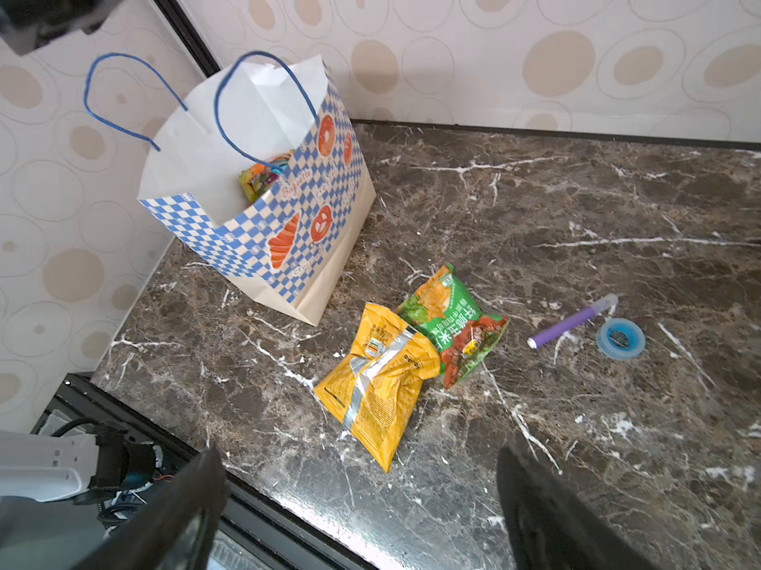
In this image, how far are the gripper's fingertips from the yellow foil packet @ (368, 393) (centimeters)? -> 35.1cm
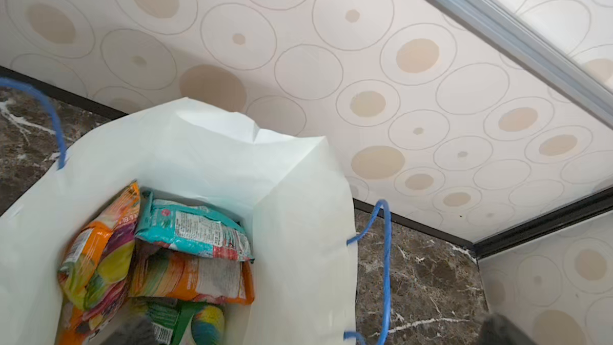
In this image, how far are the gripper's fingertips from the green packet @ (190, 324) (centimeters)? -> 38.7cm
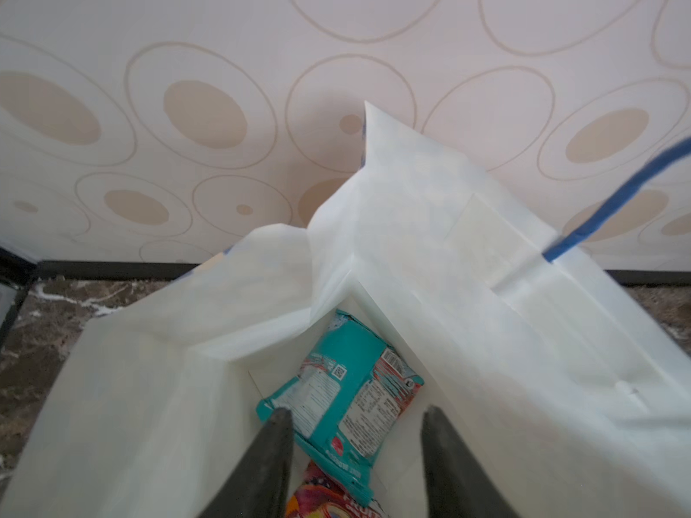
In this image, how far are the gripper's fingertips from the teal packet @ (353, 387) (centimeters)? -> 19.6cm
